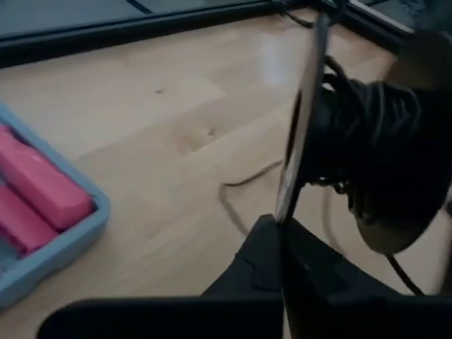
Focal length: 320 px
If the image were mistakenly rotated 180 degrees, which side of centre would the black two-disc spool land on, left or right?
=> left
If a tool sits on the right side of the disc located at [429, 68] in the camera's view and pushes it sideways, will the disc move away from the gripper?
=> no
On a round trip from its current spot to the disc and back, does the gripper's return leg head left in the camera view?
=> yes
